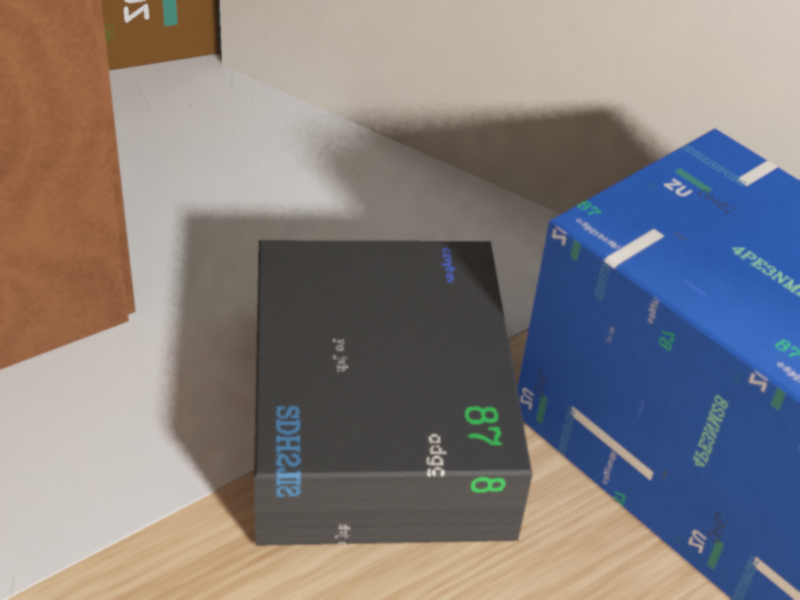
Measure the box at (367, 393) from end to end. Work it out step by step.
Real size ~ 6.9 cm
Opposite edges: (256, 393), (517, 393)
Apparent size = 517 - 256 = 261 px
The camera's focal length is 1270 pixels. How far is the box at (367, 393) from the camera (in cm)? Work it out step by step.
Distance = focal length * real size / apparent size = 1270 * 6.9 / 261 = 33.6 cm
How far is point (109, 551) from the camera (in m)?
0.33
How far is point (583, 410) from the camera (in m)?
0.35
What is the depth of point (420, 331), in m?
0.35
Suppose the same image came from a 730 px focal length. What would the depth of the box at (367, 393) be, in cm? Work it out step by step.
Distance = focal length * real size / apparent size = 730 * 6.9 / 261 = 19.3 cm
